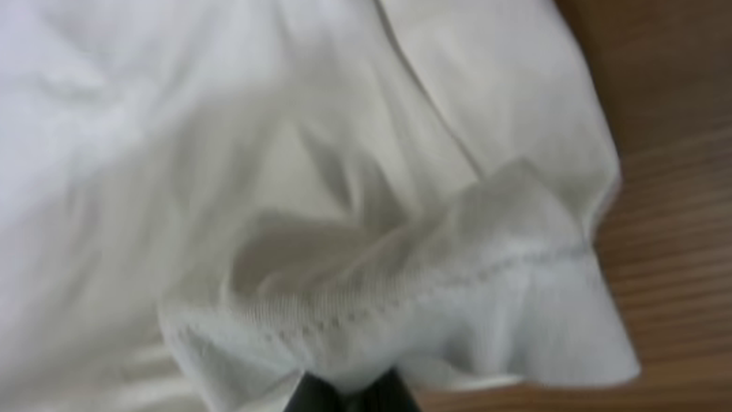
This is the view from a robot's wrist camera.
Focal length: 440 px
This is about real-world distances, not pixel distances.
If I drew a straight line from the point at (705, 314) to the point at (312, 400), how long would it be? Round it. Answer in a sentence. My estimate is 8 inches.
depth of the point at (705, 314)
Round it. Answer in a sentence. I'd estimate 8 inches.
Tell me how much more distant the point at (344, 82) is than the point at (312, 400). Round it. Tell me briefly. About 5 inches further away.
Depth estimate for the point at (693, 11), please. Round it. Answer in a sentence. The point at (693, 11) sits about 6 inches away.
Tell me how far into the scene the point at (62, 82) sits, measured from the camera. Round it. Tell me briefly. Looks like 9 inches.
